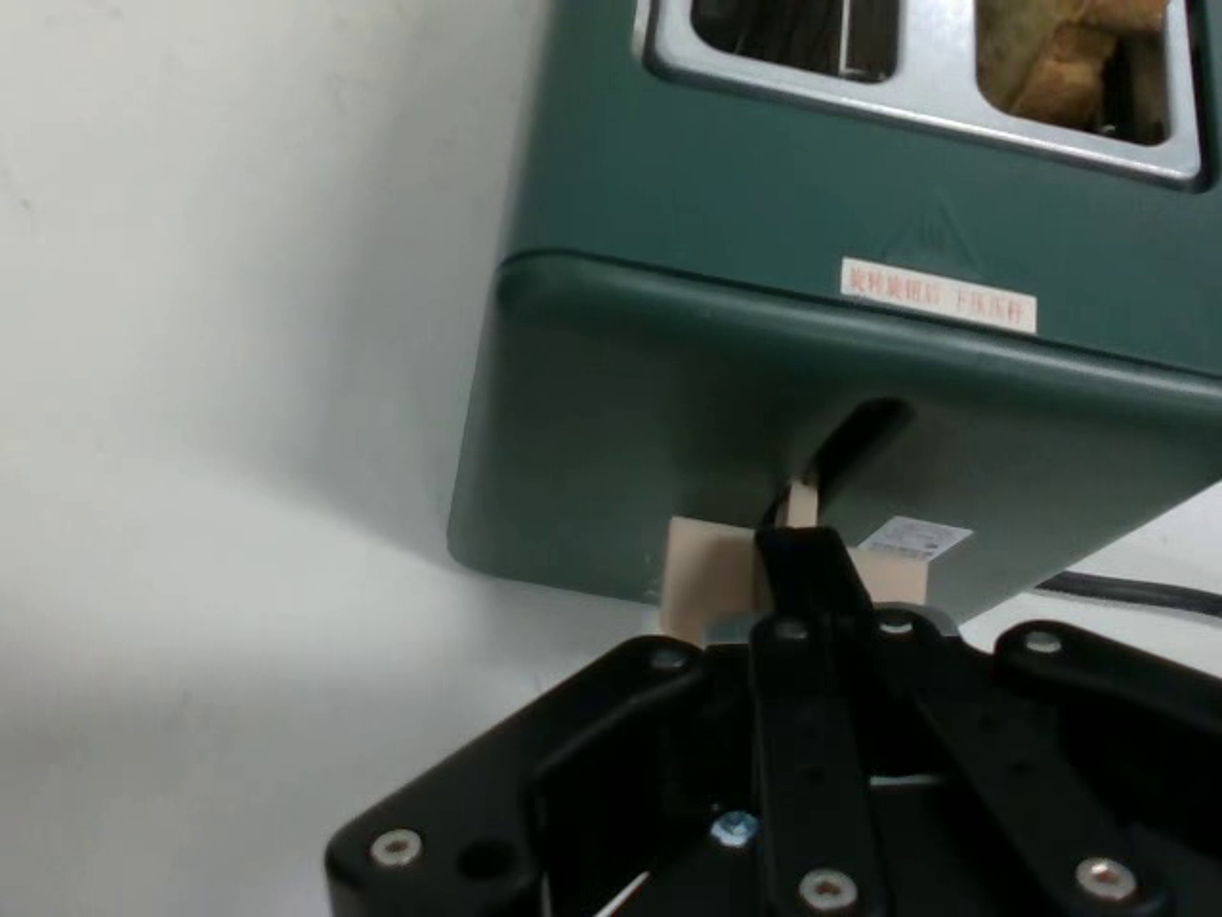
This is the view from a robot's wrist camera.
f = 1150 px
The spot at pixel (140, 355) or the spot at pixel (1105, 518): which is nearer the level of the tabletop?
the spot at pixel (140, 355)

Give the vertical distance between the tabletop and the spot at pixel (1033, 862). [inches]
8.1 inches

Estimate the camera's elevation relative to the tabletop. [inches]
11.8 inches

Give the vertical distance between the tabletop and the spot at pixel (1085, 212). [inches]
6.3 inches

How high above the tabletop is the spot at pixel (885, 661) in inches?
6.6 inches

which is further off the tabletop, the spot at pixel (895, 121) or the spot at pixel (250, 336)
the spot at pixel (895, 121)

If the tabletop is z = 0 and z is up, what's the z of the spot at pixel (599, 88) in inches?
6.2 inches

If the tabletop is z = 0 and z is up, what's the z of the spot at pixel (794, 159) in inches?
6.3 inches

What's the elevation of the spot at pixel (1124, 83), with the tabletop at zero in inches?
5.9 inches

